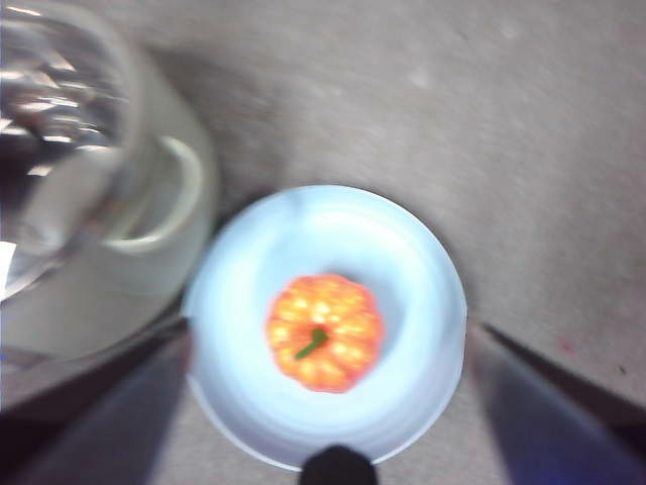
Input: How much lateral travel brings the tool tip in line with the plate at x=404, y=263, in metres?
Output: Looks like 0.056 m right.
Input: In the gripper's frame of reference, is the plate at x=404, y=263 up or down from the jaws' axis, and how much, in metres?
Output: It's 0.068 m down.
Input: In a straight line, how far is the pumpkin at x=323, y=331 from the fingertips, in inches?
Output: That's about 5.9 in.
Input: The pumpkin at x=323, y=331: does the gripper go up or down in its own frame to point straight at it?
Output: Move down.
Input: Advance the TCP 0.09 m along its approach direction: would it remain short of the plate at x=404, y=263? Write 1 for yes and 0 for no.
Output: 1
